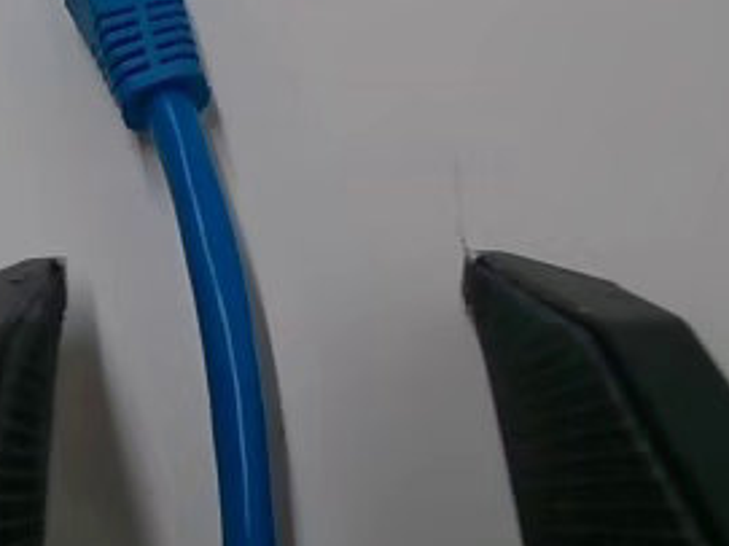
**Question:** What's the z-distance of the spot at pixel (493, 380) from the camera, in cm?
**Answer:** Its depth is about 10.6 centimeters.

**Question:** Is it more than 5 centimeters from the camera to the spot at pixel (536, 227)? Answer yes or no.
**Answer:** yes

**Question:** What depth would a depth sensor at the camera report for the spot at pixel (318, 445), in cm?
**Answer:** Roughly 10.9 centimeters.

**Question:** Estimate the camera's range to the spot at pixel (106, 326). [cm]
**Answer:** Depth: 11.1 centimeters.

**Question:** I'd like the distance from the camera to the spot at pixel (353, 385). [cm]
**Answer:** I'd estimate 11.2 centimeters.

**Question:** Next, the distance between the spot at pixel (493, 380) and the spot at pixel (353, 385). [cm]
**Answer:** They're about 1.5 centimeters apart.

